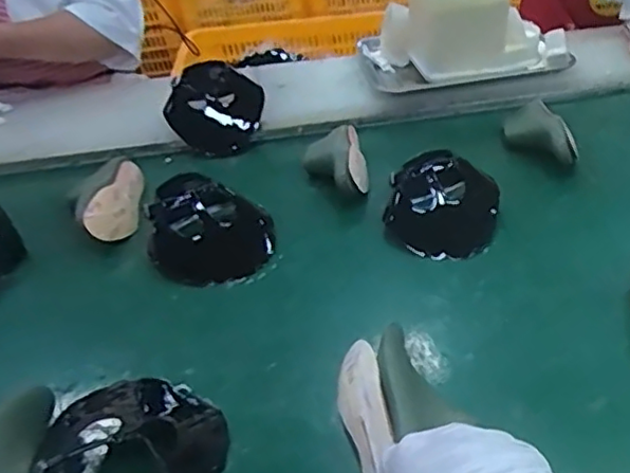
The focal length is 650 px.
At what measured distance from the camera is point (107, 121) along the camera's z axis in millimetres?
1285

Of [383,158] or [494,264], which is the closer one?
[494,264]

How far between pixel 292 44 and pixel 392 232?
1075mm

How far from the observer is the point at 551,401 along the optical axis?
0.62 m

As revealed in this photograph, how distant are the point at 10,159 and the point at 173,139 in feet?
0.88

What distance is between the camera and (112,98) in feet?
4.54

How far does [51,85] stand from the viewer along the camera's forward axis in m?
1.55

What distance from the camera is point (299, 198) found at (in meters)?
1.04

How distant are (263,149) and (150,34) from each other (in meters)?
1.40

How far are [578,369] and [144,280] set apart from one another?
0.58 meters

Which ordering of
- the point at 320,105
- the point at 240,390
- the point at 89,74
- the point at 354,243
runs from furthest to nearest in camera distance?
the point at 89,74
the point at 320,105
the point at 354,243
the point at 240,390

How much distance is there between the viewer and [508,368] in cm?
66.8

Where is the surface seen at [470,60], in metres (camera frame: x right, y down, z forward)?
(0.296, -0.332, 1.206)

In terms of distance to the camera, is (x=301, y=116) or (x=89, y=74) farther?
(x=89, y=74)

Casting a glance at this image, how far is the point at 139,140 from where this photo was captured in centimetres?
125.7

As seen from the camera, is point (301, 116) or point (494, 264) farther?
point (301, 116)

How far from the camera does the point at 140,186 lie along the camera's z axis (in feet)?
3.71

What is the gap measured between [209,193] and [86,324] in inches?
9.42

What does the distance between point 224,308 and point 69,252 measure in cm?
27.1

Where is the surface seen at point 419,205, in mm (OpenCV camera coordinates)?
(149, -43, 909)

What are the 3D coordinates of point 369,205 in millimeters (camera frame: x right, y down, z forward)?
(85, -45, 972)

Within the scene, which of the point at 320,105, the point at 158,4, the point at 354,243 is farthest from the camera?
the point at 158,4

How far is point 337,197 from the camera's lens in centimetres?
98.7
